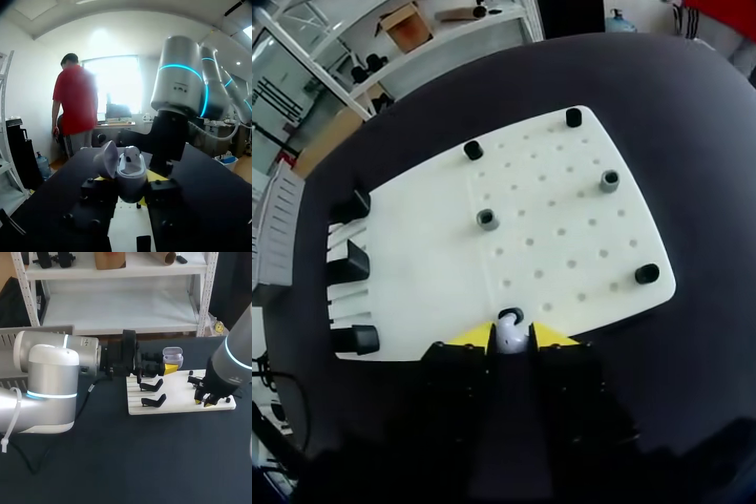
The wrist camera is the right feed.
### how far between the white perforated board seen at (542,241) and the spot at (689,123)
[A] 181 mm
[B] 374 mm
A

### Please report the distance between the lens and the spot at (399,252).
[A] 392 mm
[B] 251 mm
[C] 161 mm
C

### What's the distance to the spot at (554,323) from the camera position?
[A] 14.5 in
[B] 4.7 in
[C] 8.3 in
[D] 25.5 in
B

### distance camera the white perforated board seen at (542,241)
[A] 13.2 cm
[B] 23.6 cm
A

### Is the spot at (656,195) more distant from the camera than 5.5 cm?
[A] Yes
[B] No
A

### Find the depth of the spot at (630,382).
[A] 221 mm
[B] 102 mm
B

